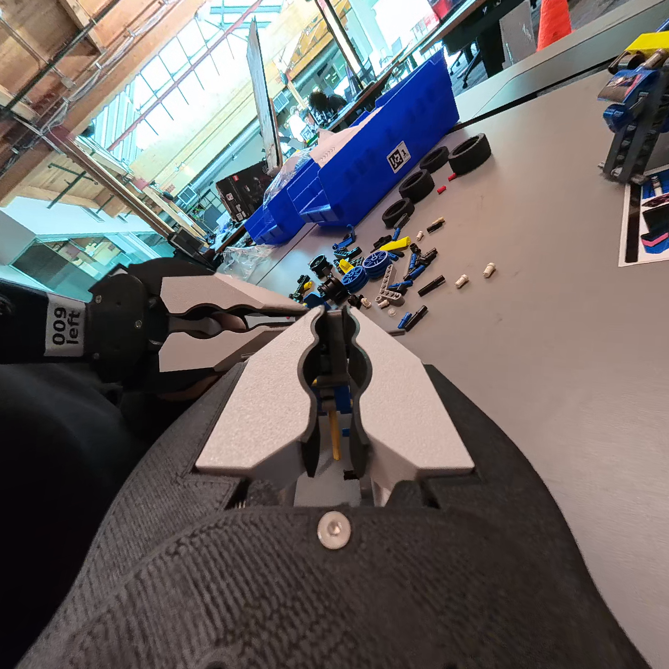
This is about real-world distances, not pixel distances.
### How far does the spot at (92,12) sit from the spot at (484,465)? Tell me briefly.
roughly 5820 millimeters

### Depth estimate for the spot at (323,380), please. Tell me briefly.
Roughly 141 millimeters.

### Work out how far the spot at (484,465) is from the camera's viewpoint. Tell me briefly.
Approximately 64 millimeters.

